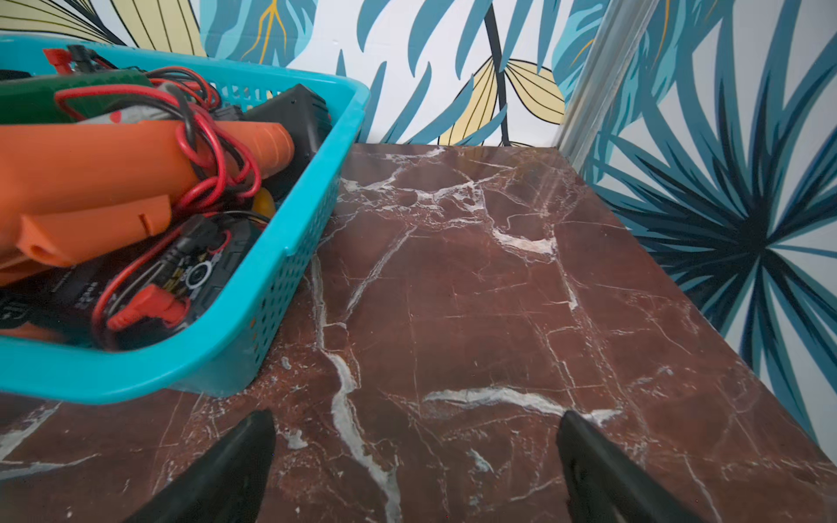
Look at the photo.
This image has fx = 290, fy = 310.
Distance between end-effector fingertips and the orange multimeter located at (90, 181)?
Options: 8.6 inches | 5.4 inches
5.4 inches

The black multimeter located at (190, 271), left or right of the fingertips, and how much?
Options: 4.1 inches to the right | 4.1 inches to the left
4.1 inches to the left

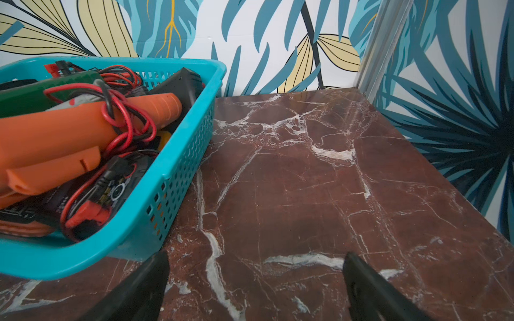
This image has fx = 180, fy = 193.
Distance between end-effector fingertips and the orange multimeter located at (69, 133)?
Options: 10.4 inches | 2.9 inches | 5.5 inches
5.5 inches

